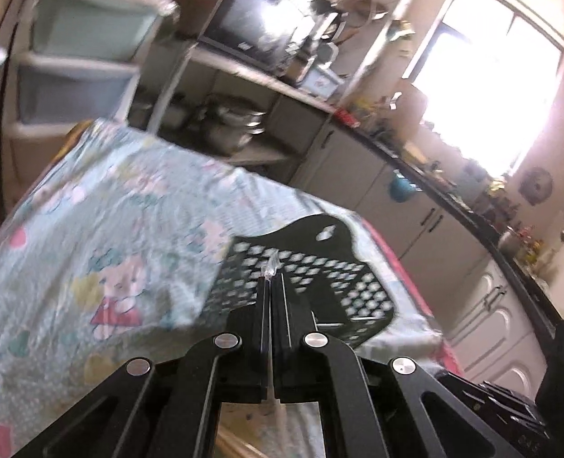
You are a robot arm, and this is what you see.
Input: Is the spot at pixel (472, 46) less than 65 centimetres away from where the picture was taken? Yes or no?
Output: no
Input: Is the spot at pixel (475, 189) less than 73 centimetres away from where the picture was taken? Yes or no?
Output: no
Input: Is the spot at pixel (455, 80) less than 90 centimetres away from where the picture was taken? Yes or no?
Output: no
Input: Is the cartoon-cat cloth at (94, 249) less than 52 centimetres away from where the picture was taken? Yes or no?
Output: yes
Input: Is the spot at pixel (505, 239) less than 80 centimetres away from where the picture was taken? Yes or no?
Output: no
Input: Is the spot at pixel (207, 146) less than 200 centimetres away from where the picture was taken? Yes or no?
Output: yes
